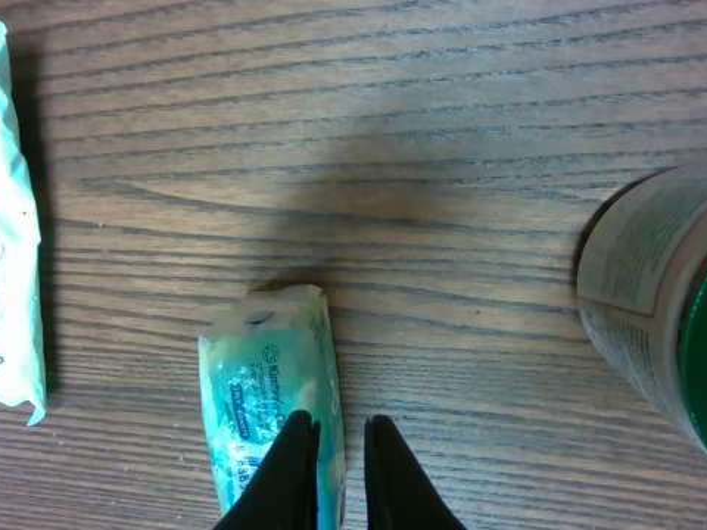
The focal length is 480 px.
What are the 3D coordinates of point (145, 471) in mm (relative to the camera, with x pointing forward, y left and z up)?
(177, 78, -77)

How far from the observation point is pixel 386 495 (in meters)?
0.064

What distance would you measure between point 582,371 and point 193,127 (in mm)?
148

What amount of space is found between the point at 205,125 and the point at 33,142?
0.061 m

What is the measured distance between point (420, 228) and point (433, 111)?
36 millimetres

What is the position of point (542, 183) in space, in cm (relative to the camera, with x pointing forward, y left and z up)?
(14.4, -5.7, 2.5)

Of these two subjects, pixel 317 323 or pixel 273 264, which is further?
pixel 273 264

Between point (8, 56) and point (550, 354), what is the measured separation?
0.190 metres

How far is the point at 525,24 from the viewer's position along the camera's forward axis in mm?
137

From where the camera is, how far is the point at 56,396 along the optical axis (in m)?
0.176

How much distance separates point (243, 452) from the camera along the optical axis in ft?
0.365

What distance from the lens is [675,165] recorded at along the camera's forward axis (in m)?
0.139

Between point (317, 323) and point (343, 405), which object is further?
point (343, 405)

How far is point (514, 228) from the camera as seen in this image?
14.7 cm

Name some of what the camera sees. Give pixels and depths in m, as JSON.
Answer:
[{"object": "little blue-green tube", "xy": [262, 398], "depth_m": 0.108}]

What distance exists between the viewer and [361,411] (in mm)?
164

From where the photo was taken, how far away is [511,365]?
0.508 ft
